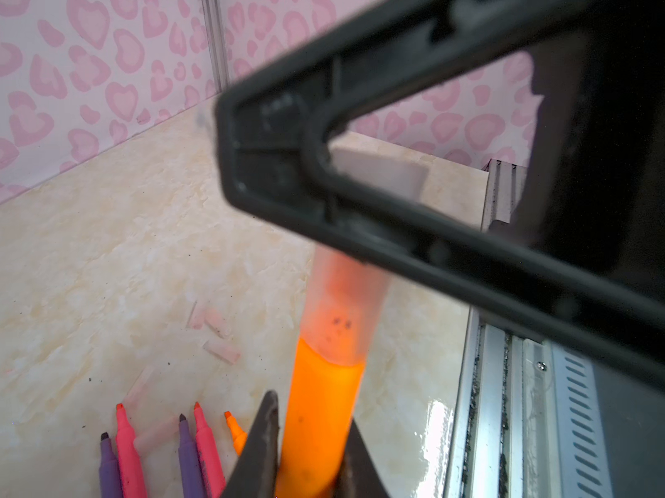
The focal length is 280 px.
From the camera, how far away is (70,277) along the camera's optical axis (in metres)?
0.333

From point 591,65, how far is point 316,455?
85 mm

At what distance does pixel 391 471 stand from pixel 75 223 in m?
0.522

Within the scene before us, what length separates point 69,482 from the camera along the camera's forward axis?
8.39 inches

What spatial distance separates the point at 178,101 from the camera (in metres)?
0.683

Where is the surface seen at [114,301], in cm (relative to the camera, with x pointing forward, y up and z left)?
(32.1, -6.2, 27.4)

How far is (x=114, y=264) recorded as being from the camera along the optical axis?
0.355 m

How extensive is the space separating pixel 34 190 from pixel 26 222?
0.080 meters

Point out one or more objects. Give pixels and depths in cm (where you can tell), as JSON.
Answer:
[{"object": "purple pen", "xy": [109, 466], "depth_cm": 21.6}, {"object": "small translucent plastic cap", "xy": [343, 310]}, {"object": "slim orange marker pen", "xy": [318, 388], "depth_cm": 6.1}, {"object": "pink pen", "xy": [129, 452], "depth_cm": 22.4}]

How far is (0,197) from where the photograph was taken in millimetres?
418

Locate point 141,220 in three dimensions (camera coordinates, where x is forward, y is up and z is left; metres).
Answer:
(0.412, 0.042, 0.305)

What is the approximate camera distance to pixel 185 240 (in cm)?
39.8

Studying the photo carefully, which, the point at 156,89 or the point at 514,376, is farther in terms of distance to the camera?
the point at 156,89

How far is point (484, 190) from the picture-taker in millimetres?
571

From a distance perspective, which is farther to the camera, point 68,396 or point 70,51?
point 70,51

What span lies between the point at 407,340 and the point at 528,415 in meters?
0.128

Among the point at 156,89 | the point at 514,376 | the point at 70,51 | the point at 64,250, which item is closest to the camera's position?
the point at 514,376

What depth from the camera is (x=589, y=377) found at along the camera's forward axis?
0.344 meters
